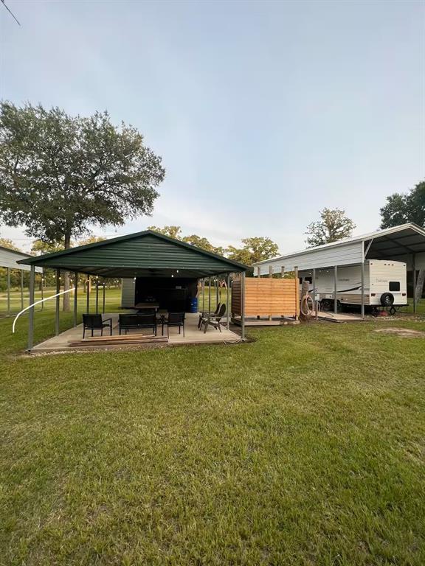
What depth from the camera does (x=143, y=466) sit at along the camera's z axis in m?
2.47

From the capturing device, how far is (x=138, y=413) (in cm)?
349

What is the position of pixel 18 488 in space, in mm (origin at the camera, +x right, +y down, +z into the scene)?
(-1704, 1801, 2201)

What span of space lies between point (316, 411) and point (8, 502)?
346 centimetres

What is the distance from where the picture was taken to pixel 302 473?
2346 millimetres

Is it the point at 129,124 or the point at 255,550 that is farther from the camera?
the point at 129,124

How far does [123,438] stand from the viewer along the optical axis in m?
2.91

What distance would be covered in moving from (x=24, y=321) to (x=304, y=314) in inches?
520

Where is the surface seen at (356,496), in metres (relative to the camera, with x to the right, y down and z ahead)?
(1.20, 1.78, 2.09)

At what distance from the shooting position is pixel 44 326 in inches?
406

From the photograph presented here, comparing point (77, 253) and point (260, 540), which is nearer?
point (260, 540)

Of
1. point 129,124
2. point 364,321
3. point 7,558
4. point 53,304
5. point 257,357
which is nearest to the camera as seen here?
point 7,558

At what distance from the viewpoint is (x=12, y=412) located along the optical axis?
138 inches

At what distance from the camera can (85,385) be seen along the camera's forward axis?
4.48 metres

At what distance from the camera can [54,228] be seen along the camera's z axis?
16.8 metres

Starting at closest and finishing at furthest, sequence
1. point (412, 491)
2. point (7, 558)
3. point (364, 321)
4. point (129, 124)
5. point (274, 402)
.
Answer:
point (7, 558)
point (412, 491)
point (274, 402)
point (364, 321)
point (129, 124)

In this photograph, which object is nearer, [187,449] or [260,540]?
[260,540]

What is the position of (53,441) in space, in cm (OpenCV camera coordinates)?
(-181, 180, 286)

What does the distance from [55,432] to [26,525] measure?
127cm

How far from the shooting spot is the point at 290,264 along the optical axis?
19.0 metres

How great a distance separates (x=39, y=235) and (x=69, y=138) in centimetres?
673

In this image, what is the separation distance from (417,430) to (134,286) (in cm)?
1667

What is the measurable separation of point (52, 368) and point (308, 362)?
557cm
